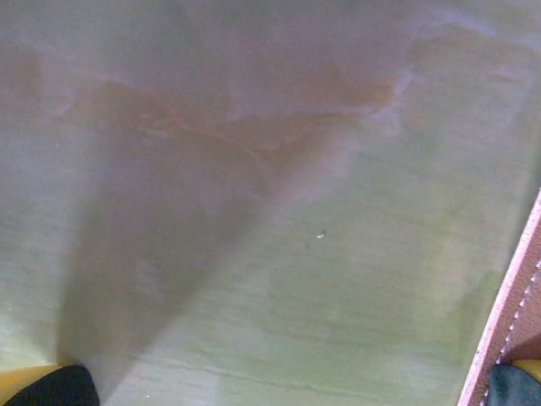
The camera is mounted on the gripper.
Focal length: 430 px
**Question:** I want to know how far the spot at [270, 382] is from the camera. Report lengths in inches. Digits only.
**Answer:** 3.4

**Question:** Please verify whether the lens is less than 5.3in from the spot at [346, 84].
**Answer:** yes

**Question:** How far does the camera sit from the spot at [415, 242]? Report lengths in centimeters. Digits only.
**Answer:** 7.4

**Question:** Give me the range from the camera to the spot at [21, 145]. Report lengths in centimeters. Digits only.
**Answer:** 6.8

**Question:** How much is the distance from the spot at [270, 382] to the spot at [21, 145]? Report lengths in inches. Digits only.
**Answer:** 2.5

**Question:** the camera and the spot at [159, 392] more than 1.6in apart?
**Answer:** yes

